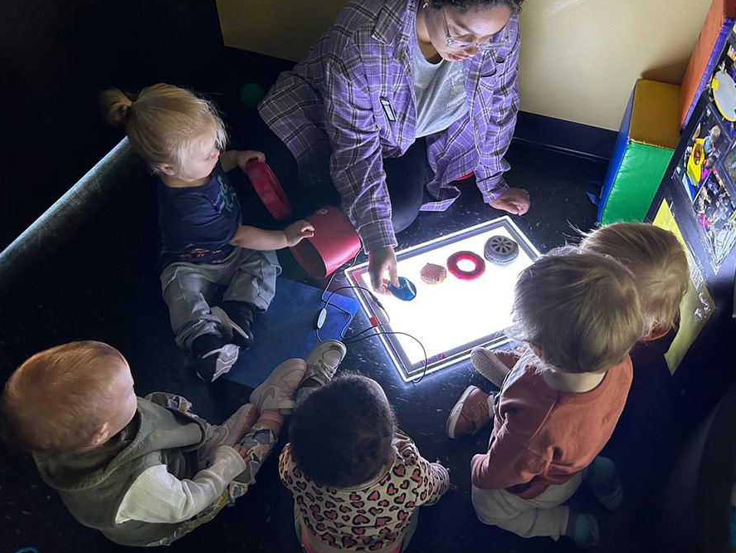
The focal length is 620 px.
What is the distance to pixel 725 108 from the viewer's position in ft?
3.68

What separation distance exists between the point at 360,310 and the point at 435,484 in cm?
54

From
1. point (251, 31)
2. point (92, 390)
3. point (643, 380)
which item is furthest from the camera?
point (251, 31)

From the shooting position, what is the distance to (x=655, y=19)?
1480 mm

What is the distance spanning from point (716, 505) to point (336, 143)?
1.03 m

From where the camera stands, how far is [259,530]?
4.10 feet

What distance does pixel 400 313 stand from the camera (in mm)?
1498

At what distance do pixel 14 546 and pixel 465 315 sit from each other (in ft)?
3.46

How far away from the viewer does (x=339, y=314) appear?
1542 millimetres

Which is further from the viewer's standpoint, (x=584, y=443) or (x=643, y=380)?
(x=643, y=380)

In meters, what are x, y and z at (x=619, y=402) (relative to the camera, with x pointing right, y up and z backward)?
(0.43, -0.21, -1.04)

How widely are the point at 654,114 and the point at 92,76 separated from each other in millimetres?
1486

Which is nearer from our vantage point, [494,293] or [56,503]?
[56,503]

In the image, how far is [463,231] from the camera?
166 centimetres

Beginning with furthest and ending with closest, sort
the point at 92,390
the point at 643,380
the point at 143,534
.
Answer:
the point at 643,380 → the point at 143,534 → the point at 92,390

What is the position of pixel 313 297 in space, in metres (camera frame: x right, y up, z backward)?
(-0.14, -0.05, -1.58)

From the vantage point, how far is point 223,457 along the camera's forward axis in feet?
3.93

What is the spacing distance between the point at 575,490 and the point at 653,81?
1.05m

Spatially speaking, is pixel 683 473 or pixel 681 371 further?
pixel 681 371

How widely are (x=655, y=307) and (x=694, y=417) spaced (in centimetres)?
40

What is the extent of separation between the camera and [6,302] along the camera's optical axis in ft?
5.19

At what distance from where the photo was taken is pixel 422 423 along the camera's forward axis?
1374 millimetres

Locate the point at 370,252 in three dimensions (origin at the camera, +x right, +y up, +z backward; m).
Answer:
(0.01, 0.05, -1.44)
